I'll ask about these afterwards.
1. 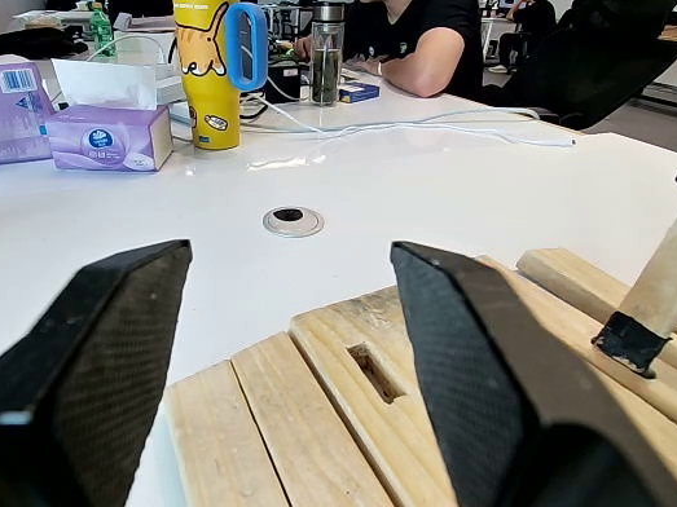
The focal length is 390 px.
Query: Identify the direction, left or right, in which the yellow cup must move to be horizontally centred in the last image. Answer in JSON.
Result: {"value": "right"}
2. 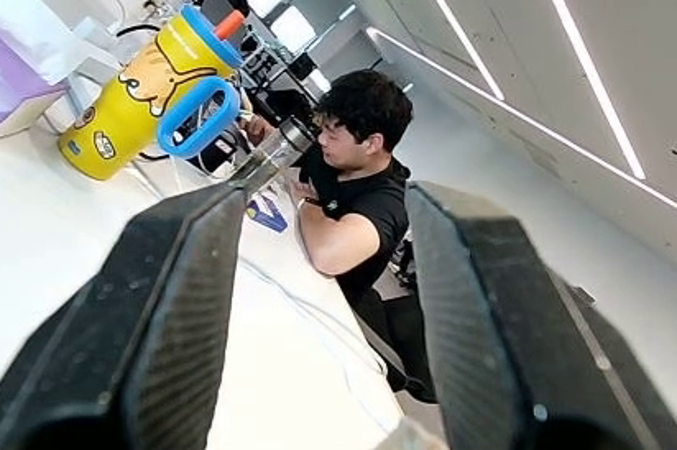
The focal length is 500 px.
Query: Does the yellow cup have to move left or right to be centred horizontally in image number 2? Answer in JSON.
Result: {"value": "right"}
